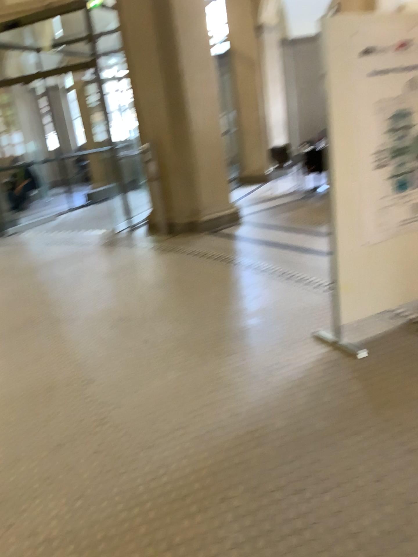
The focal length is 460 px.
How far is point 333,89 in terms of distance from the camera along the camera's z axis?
2.57 metres

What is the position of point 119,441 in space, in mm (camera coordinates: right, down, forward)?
(-465, 852, 2389)

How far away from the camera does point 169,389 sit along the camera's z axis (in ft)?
9.17

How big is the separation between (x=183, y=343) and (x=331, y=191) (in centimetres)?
149

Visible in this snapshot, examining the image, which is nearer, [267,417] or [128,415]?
[267,417]

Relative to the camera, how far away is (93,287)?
4.91 metres

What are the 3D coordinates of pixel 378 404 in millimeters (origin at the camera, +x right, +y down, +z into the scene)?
(871, 660, 2385)

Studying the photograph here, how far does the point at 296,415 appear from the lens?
7.86ft

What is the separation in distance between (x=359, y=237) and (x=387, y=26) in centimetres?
120

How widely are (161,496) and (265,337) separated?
4.96 feet

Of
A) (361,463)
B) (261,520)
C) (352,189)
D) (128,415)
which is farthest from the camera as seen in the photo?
(352,189)

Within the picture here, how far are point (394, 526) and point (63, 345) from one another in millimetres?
2665

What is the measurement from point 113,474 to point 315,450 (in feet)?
3.12

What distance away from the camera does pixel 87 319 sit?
13.3ft

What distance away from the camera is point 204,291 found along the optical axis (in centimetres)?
434

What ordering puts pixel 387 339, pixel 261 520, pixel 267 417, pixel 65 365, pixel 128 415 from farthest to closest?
pixel 65 365 → pixel 387 339 → pixel 128 415 → pixel 267 417 → pixel 261 520

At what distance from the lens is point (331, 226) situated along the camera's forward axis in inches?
111

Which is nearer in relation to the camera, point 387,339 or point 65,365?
point 387,339

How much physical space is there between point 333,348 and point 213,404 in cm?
93

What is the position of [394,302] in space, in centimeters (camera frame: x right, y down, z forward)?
(127, 18, 319)

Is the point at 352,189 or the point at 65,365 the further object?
the point at 65,365

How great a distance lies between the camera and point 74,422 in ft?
8.55

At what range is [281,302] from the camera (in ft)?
12.6
